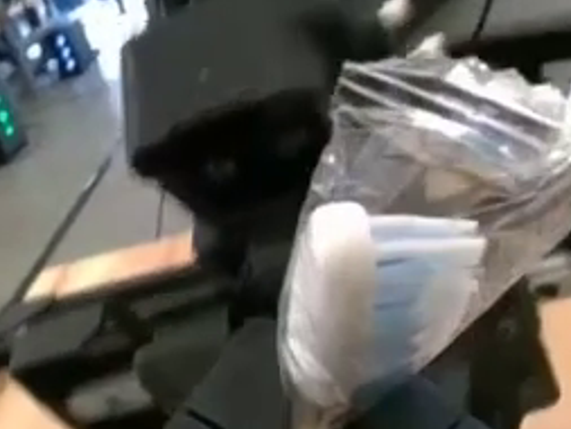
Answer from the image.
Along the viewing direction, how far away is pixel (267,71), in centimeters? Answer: 14.8 cm
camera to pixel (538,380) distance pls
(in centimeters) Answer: 17.8 cm
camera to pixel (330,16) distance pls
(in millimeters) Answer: 152 mm
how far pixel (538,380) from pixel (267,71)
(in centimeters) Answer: 9.8 cm
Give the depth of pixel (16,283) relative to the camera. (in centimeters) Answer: 288.4 cm
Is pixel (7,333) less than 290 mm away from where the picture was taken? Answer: no
